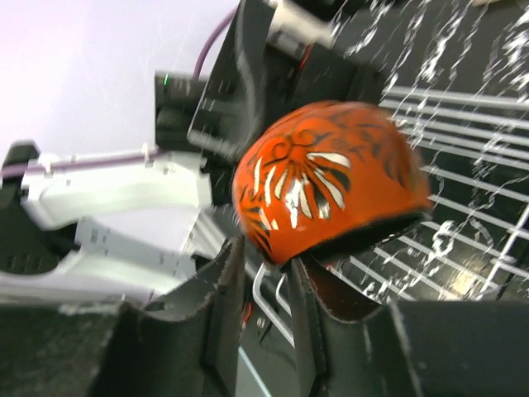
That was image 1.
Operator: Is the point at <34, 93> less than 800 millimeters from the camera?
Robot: Yes.
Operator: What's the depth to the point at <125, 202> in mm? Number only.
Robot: 347
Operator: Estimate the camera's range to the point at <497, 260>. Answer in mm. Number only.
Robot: 336
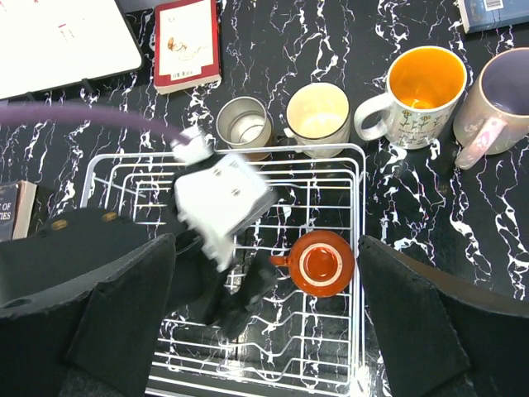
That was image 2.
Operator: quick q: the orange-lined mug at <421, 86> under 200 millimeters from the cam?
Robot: No.
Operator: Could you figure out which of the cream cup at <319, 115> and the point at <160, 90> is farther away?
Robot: point at <160, 90>
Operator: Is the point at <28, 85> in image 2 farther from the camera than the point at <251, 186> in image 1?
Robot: Yes.
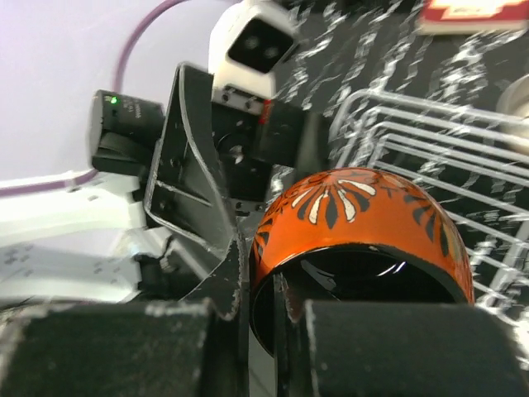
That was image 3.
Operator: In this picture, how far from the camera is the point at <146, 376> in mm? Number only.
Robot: 30
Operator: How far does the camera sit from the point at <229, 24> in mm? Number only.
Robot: 233
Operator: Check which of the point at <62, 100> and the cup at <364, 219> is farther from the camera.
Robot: point at <62, 100>
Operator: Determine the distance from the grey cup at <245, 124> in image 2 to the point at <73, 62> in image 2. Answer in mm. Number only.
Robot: 396
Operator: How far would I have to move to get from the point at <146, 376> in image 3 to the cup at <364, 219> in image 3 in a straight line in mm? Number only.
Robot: 83
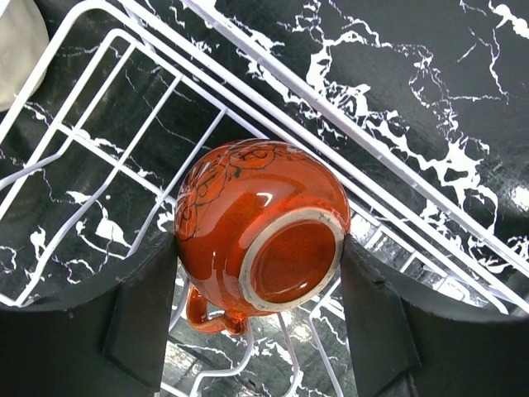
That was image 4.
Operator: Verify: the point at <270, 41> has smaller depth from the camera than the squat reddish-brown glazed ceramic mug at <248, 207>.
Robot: No.
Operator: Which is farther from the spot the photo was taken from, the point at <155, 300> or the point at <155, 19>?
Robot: point at <155, 19>
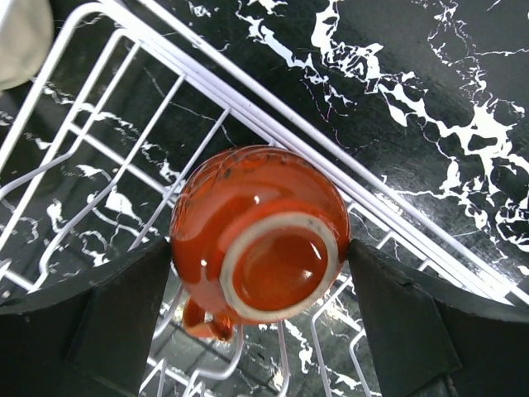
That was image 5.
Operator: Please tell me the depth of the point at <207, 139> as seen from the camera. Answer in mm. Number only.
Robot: 193
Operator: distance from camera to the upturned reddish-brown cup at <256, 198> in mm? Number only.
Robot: 118
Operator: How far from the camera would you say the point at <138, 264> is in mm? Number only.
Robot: 106
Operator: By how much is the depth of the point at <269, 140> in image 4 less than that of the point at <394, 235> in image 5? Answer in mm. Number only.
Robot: 71
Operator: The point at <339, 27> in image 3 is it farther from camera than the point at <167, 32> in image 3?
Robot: No.
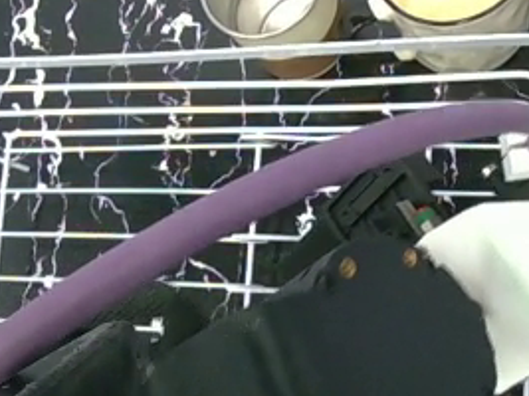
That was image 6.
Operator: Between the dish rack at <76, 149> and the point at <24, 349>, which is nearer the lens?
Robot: point at <24, 349>
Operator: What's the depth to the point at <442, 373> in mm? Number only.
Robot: 177
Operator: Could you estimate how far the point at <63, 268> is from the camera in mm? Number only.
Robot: 562
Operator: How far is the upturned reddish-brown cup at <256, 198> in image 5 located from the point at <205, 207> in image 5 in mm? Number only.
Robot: 19
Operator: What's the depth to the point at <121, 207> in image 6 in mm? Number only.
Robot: 557
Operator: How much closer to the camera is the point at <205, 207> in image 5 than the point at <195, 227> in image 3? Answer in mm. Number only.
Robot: 78
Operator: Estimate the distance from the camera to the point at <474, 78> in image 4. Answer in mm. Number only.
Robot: 211
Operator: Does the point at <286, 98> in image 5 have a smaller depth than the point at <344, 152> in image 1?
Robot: No.
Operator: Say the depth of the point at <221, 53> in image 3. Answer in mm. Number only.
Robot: 237
